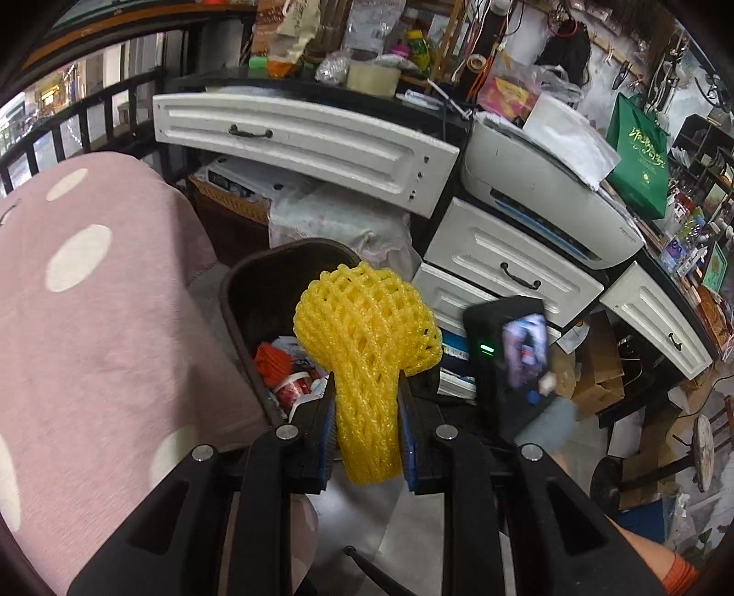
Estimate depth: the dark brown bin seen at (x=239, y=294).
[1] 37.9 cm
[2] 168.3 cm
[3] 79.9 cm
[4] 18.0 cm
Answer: 1
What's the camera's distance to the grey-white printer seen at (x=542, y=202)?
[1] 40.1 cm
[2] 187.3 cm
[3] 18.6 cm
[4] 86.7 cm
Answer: 1
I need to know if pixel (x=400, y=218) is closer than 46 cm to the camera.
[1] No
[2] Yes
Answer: 1
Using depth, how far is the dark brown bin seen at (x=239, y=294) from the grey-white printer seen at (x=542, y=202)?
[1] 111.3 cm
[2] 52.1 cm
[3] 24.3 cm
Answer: 2
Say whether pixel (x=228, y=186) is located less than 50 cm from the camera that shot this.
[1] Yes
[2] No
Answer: 2
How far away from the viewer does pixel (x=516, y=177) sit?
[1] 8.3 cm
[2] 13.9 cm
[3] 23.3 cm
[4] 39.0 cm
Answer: 4
